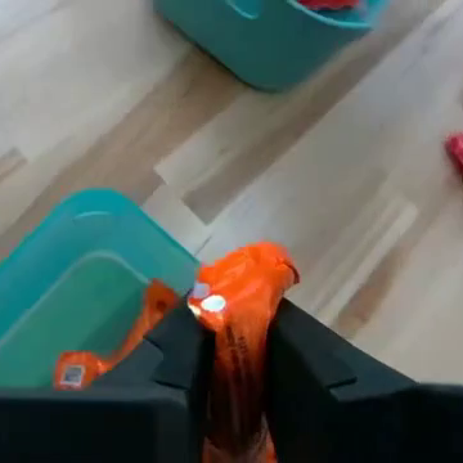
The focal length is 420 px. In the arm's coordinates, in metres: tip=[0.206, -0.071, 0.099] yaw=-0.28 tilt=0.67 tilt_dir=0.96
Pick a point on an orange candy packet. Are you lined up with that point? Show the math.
Orange candy packet: at (247, 275)
Where the gripper would land if lowered vertically: (164, 330)
Error right in the picture ~ -0.006 m, after correcting for the viewing angle (in raw pixels, the point is right of the landing spot)
Error up in the picture ~ 0.005 m
Picture right, in the arm's axes = (cos(yaw), sin(yaw)) = (cos(-0.28), sin(-0.28)) = (0.961, -0.276)
Picture up, in the arm's axes = (-sin(yaw), cos(yaw)) = (0.276, 0.961)
Move = error right * picture right + error up * picture up = -0.006 * (0.961, -0.276) + 0.005 * (0.276, 0.961) = (-0.004, 0.006) m
Target = tip + move = (0.206, -0.071) + (-0.004, 0.006) = (0.202, -0.065) m
Length of the move = sqrt((-0.004)**2 + 0.006**2) = 0.007 m
Lined up (within 0.02 m)? 0.007 < 0.02, so yes
